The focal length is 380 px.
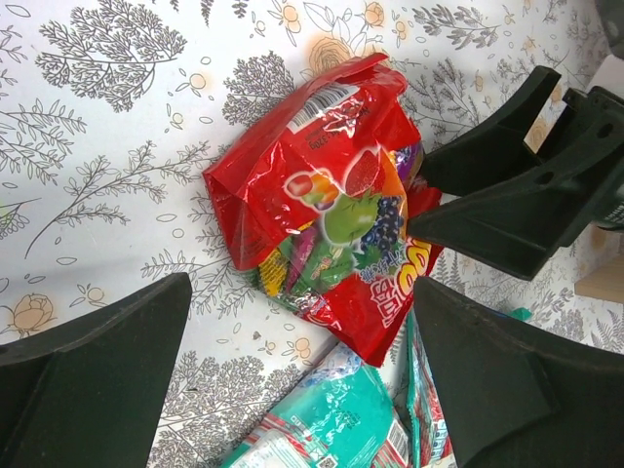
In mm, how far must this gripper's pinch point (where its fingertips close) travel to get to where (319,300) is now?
94

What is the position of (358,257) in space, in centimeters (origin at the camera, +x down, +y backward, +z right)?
(1.2, -23.5, 3.3)

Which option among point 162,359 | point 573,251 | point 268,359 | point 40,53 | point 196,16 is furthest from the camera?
point 573,251

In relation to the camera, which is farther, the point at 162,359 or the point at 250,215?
the point at 250,215

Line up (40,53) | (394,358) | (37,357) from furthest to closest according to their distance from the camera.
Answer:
(394,358)
(40,53)
(37,357)

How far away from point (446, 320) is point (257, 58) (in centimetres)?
20.2

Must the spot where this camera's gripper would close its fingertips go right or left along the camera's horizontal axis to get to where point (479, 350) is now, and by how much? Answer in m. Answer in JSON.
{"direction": "right", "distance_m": 0.045}

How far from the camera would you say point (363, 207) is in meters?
0.22

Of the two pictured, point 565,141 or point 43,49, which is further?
point 565,141

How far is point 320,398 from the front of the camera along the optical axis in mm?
262

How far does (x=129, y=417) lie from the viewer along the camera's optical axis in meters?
0.10

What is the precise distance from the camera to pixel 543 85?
0.816ft

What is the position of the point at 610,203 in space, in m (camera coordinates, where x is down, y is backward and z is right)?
(-0.020, -0.220, 0.179)

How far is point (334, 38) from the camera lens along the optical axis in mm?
269

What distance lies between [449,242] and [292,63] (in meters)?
0.16

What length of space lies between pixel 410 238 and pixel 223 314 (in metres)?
0.13

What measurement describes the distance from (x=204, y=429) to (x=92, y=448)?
0.591ft

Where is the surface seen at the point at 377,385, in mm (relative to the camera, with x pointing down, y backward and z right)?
(113, -290, 56)

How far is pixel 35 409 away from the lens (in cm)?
6.5

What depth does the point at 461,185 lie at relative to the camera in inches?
11.54

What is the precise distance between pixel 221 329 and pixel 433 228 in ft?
0.48

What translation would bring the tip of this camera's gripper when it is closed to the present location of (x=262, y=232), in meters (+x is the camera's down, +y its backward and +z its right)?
(-0.021, -0.055, -0.021)

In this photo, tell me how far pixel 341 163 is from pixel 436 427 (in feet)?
0.75

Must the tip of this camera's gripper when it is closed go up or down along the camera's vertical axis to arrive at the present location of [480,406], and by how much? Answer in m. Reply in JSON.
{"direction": "down", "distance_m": 0.024}

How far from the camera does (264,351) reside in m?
0.26

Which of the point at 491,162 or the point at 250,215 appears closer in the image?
the point at 250,215

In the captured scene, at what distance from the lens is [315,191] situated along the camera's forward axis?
0.669 ft
